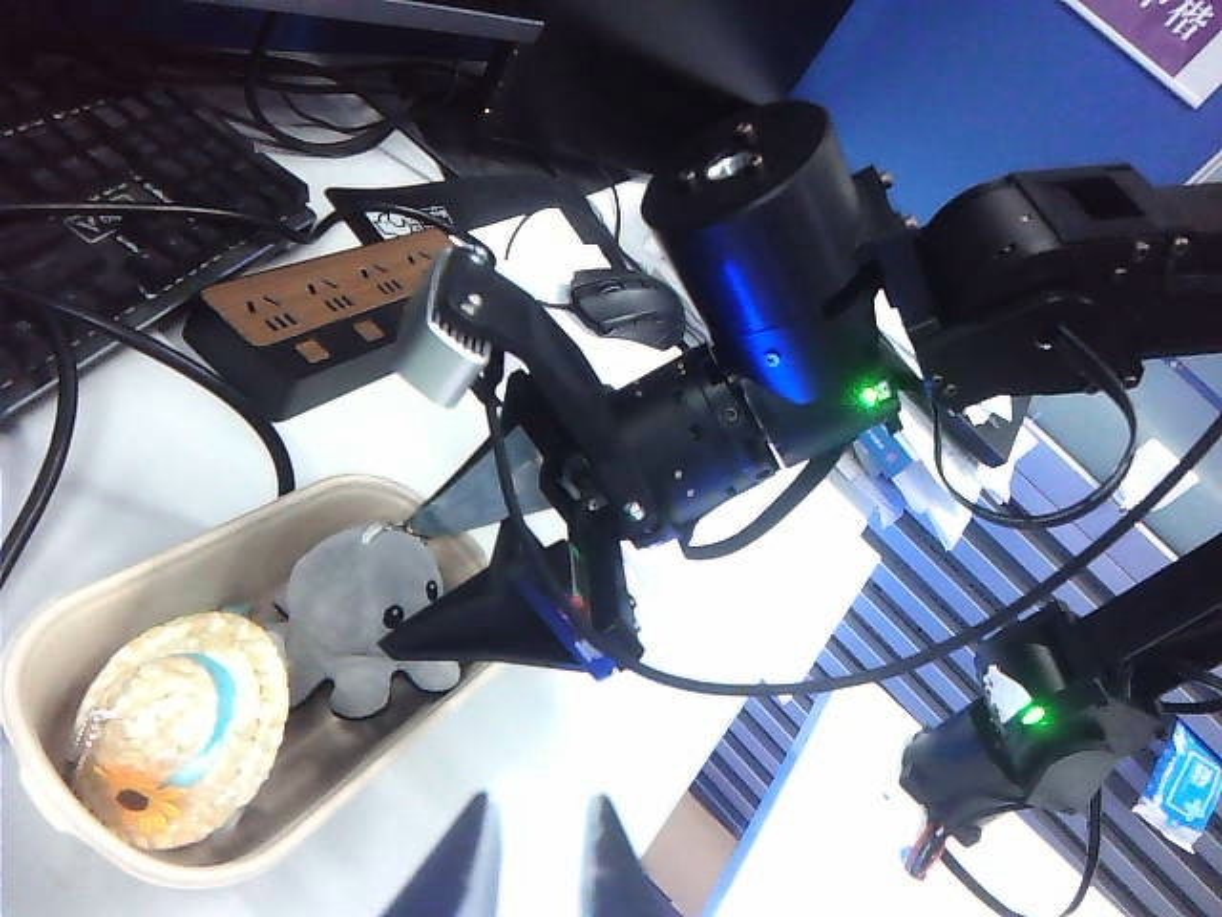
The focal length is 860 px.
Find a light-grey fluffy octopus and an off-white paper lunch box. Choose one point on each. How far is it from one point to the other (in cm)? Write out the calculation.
Light-grey fluffy octopus: at (365, 608), depth ~ 33.6 cm
Off-white paper lunch box: at (86, 619), depth ~ 29.2 cm
Offset in the image plane ~ 8.0 cm
Depth offset = 33.6 - 29.2 = 4.4 cm
Straight-line distance = sqrt(offset in the image plane**2 + depth offset**2) = sqrt(8.0**2 + 4.4**2) = 9.1 cm
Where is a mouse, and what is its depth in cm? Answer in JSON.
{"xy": [621, 295], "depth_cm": 67.7}
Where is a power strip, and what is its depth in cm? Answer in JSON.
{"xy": [327, 325], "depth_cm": 46.9}
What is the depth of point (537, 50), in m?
0.664
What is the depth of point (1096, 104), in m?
0.771
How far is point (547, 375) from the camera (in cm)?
29.1
